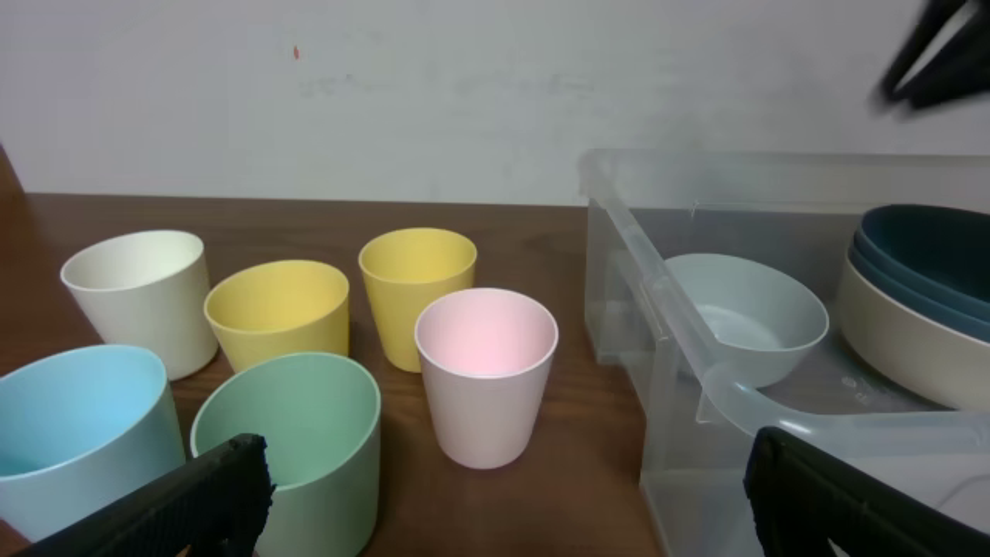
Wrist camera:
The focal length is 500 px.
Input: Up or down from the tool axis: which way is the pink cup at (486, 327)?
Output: down
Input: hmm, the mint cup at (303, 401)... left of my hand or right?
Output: left
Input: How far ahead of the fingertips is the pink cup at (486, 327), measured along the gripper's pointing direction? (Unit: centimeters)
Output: 18.9
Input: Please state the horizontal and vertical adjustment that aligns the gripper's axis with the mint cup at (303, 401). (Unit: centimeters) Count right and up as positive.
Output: -9.7, -9.4
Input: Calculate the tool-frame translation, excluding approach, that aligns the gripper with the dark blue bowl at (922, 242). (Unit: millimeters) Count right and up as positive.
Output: 312, -63
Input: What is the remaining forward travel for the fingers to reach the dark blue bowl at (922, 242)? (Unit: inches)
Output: 10.6
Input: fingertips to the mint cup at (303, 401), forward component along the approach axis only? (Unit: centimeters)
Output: 12.9
